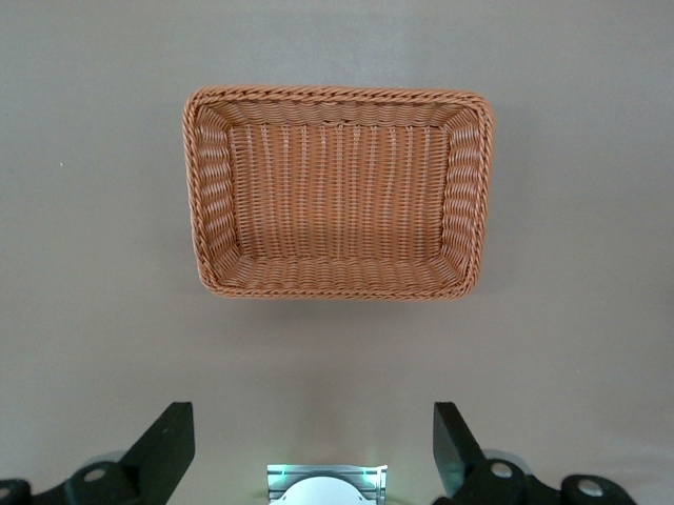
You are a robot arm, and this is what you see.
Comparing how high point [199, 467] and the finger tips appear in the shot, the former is lower.
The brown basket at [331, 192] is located 38.8 cm from the end effector's fingertips.
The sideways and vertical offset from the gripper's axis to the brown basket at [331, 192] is 0.2 cm left and 11.4 cm up.
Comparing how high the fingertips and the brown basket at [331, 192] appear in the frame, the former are lower.
